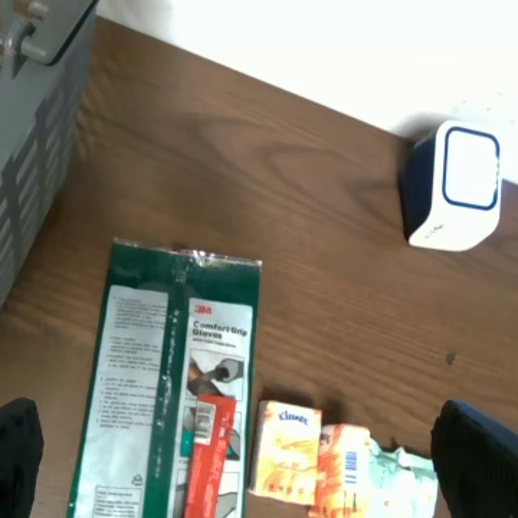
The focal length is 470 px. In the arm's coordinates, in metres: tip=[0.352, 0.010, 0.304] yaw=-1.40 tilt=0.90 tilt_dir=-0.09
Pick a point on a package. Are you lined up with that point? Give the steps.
Package: at (180, 300)
Where the gripper would land, going straight down: (109, 450)
Offset right in the image ~ 0.049 m
Offset up in the image ~ 0.127 m
Image right, in the arm's axes = (cos(yaw), sin(yaw)) = (cos(-1.40), sin(-1.40)) = (0.170, -0.985)
Image up, in the arm's axes = (-sin(yaw), cos(yaw)) = (0.985, 0.170)
Move = offset right * image right + offset up * image up = 0.049 * (0.170, -0.985) + 0.127 * (0.985, 0.170) = (0.133, -0.027) m
Target = tip + move = (0.352, 0.010) + (0.133, -0.027) = (0.485, -0.017) m
Distance to move = sqrt(0.133**2 + (-0.027)**2) = 0.136 m
Lined up (within 0.02 m)? 0.136 >= 0.02, so no
